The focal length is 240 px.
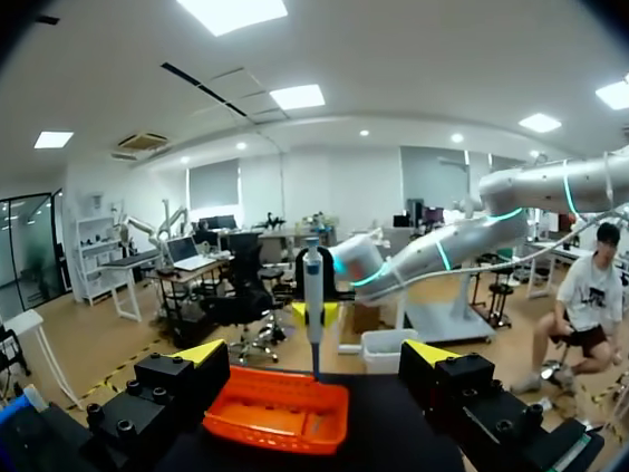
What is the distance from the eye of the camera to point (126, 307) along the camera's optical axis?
2.575 meters

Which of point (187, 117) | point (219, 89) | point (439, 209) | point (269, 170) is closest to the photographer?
point (219, 89)

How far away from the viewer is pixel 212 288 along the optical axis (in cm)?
244.3

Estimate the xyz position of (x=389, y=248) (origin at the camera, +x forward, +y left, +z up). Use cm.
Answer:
(225.2, -74.1, -11.4)

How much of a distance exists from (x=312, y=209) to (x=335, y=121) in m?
2.186

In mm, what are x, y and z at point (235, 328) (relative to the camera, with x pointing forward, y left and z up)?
(2230, 820, -951)

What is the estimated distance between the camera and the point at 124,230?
2.033m

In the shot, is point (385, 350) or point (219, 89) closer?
point (385, 350)

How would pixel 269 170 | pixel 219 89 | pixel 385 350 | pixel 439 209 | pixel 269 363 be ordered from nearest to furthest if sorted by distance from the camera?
pixel 385 350, pixel 269 363, pixel 219 89, pixel 439 209, pixel 269 170

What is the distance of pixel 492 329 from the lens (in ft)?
5.267

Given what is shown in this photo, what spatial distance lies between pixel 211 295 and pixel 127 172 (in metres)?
3.852

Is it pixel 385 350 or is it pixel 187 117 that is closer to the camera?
pixel 385 350

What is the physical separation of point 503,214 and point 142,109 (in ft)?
10.959

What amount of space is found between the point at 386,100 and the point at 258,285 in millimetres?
2825

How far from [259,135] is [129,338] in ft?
11.850

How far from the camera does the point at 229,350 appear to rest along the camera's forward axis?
1776 millimetres

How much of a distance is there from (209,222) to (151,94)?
402.2cm

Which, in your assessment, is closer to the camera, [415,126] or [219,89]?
[219,89]

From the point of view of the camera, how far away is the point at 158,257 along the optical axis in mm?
2626

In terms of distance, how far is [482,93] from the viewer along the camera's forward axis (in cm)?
194.2

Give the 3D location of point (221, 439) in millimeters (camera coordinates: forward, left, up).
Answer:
(306, 184, -390)

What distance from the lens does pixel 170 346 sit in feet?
5.865

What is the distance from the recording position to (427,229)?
13.985 feet
